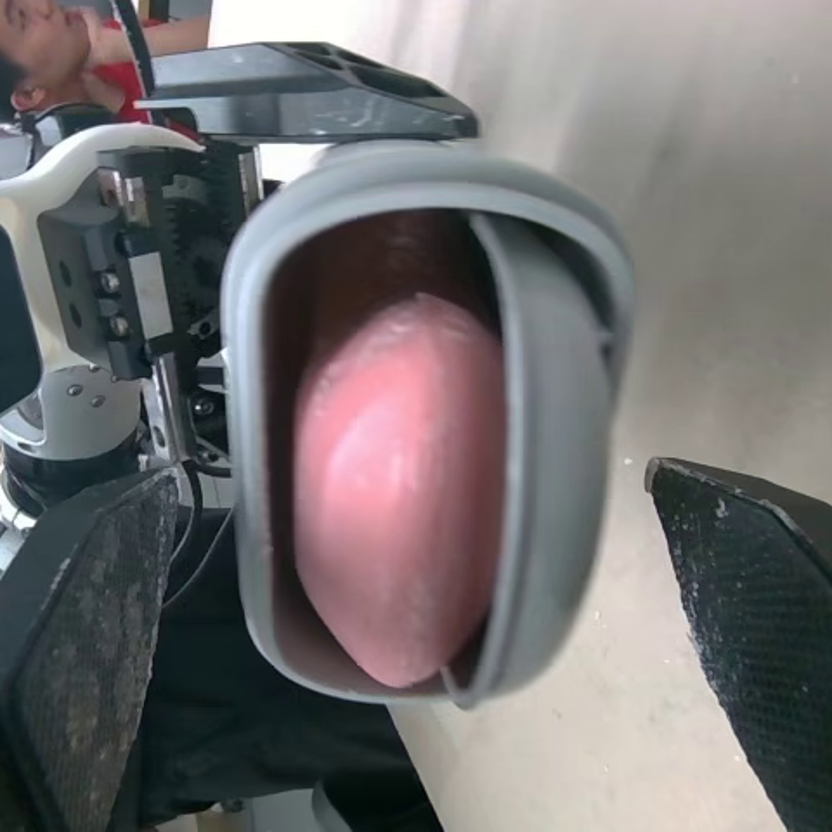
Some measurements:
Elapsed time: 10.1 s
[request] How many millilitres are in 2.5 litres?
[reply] There are 2500 millilitres in 2.5 litres.
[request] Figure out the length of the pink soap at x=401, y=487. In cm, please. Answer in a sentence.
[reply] The length of the pink soap at x=401, y=487 is about 4.0 cm.
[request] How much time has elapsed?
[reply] The elapsed time is 10.1 s.
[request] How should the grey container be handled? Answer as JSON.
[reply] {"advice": "Grip it gently by its outer sides and avoid tipping it, so the contents stay inside."}
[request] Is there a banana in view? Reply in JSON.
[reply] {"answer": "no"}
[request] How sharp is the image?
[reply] Slightly soft, with some blur
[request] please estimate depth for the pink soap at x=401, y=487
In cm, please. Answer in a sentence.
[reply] Looking through the camera, the pink soap at x=401, y=487 is about 6.2 cm away.
